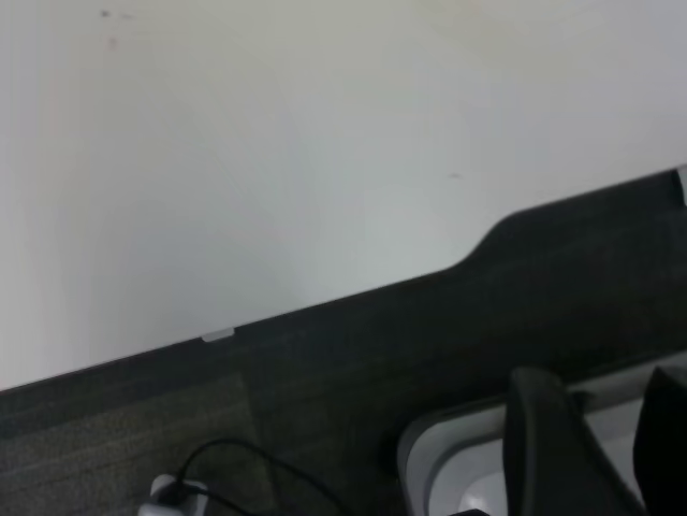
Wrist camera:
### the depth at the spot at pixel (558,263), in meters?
1.580 meters.

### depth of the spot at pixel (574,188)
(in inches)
18.6 inches.

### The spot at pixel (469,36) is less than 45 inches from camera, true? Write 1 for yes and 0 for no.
1

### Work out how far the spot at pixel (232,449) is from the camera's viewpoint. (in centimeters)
144.7 centimeters.

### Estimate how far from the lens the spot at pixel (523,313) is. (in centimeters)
155.7 centimeters.

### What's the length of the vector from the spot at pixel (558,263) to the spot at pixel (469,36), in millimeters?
1188 millimeters.

